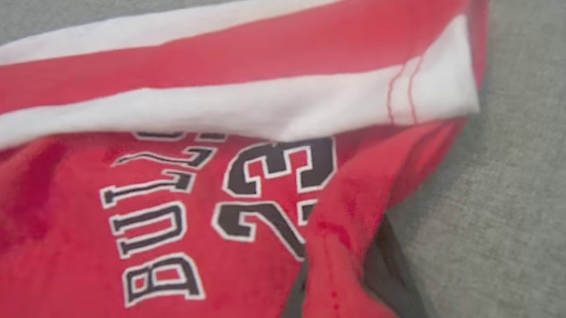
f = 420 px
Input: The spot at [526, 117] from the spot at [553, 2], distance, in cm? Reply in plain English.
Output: The distance separating the spot at [526, 117] and the spot at [553, 2] is roughly 4.6 cm.
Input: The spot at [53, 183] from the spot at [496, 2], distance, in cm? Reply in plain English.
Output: The distance separating the spot at [53, 183] and the spot at [496, 2] is roughly 15.3 cm.
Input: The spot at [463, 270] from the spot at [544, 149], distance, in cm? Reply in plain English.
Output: The distance separating the spot at [463, 270] and the spot at [544, 149] is roughly 3.9 cm.
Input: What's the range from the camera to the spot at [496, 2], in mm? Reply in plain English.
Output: From where the picture was taken, the spot at [496, 2] is about 135 mm away.
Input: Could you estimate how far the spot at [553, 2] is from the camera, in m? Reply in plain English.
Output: The spot at [553, 2] sits 0.126 m from the camera.
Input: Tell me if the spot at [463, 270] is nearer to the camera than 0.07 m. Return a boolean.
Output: False
